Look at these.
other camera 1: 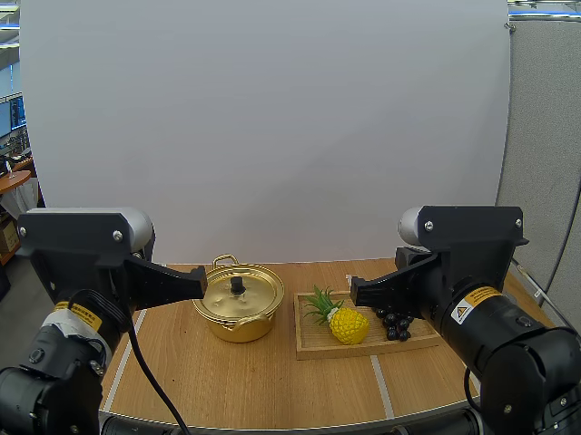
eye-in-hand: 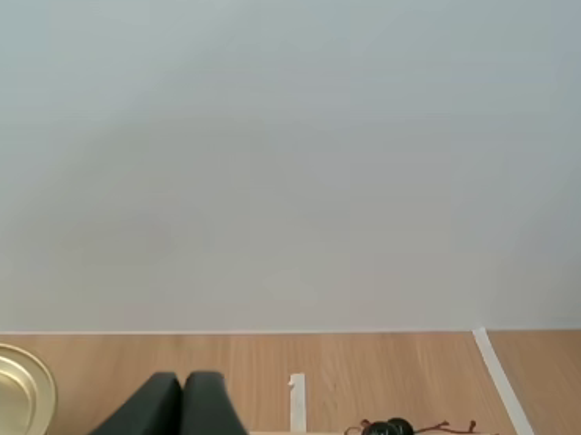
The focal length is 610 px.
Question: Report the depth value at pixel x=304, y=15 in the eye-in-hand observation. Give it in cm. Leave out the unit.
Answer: 44.1

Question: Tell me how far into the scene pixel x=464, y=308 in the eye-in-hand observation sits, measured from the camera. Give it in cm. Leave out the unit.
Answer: 55.1

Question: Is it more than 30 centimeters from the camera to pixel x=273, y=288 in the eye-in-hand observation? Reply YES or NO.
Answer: YES

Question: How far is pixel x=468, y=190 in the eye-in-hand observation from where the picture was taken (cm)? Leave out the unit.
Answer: 50.2

